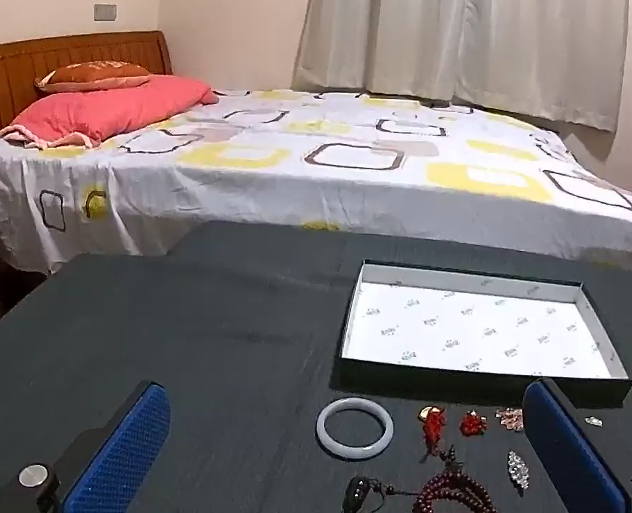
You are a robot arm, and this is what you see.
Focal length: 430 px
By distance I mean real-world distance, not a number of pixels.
Tell me the distance between the spot at pixel 496,7 and the spot at pixel 585,173. -> 1.14 m.
Tell me the distance from the viewpoint to the spot at pixel 301,333. -> 0.49 m.
how far the spot at pixel 146,39 from the spot at pixel 301,333 -> 2.19 m.
What distance separates the spot at pixel 22,507 from the spot at pixel 305,119? -> 1.44 m.
